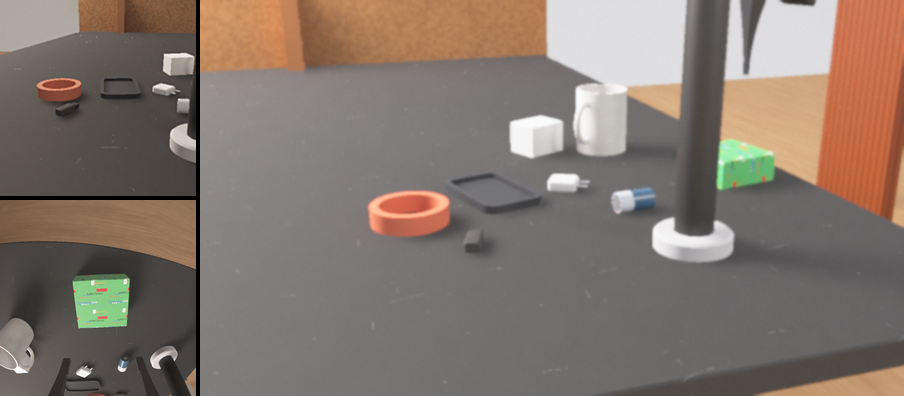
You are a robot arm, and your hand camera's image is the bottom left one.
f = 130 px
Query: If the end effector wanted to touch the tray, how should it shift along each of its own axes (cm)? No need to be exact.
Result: 6 to the left / 34 down / 14 forward
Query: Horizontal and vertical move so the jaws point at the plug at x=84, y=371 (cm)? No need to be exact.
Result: 5 to the left / 23 down
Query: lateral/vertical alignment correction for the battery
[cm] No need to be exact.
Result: 6 to the right / 18 down
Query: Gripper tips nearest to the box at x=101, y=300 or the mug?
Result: box
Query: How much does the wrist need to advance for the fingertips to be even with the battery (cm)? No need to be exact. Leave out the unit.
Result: 13
